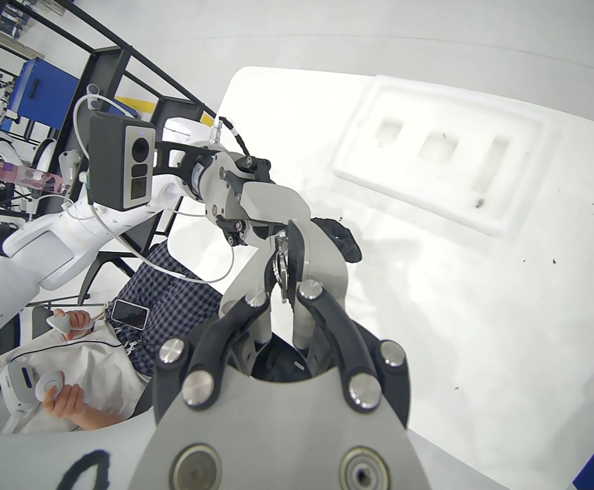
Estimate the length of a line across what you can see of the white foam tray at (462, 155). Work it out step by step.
Physical size ≈ 22.2 cm
Edge pixels: (420, 207), (465, 90)
Size in the image = √((465 - 420)² + (207 - 90)²) = 125 px
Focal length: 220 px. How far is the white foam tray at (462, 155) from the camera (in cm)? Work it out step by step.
Depth = focal length × physical size / size in the image = 220 × 22.2 / 125 = 39.1 cm
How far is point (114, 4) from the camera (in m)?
2.636
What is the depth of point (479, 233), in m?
0.362
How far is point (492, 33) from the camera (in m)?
0.864
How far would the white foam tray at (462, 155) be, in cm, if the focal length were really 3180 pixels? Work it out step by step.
Depth = focal length × physical size / size in the image = 3180 × 22.2 / 125 = 564.8 cm
